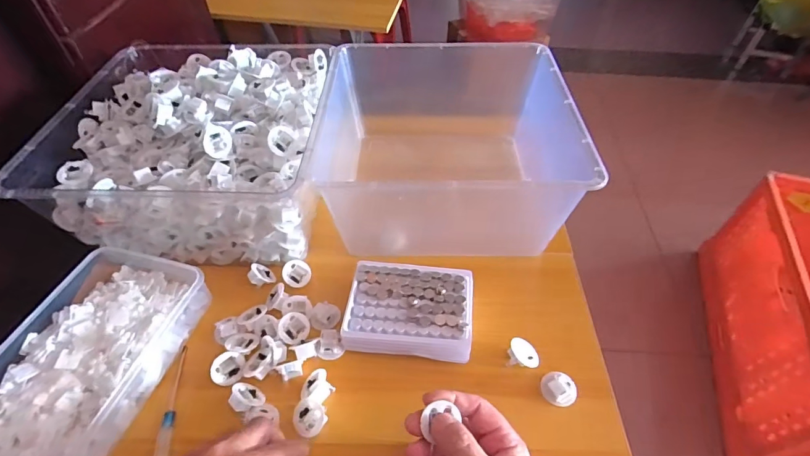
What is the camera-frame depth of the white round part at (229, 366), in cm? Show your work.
Edges: (209, 368), (243, 368)
Physical size across the view ~ 3.5 cm
Apparent size = 243 - 209 = 34 px
Focal length ~ 410 px
Depth = focal length * physical size / apparent size = 410 * 3.5 / 34 = 42.2 cm
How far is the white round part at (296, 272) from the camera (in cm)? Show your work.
Edges: (281, 273), (311, 273)
Physical size across the view ~ 3.7 cm
Apparent size = 311 - 281 = 30 px
Depth = focal length * physical size / apparent size = 410 * 3.7 / 30 = 50.6 cm
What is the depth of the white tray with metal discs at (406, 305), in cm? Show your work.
Edges: (344, 311), (472, 311)
Physical size across the view ~ 13.9 cm
Apparent size = 472 - 344 = 128 px
Depth = focal length * physical size / apparent size = 410 * 13.9 / 128 = 44.5 cm
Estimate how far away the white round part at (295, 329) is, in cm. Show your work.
Edges: (293, 312), (293, 345)
Physical size across the view ~ 3.7 cm
Apparent size = 345 - 312 = 33 px
Depth = focal length * physical size / apparent size = 410 * 3.7 / 33 = 46.0 cm
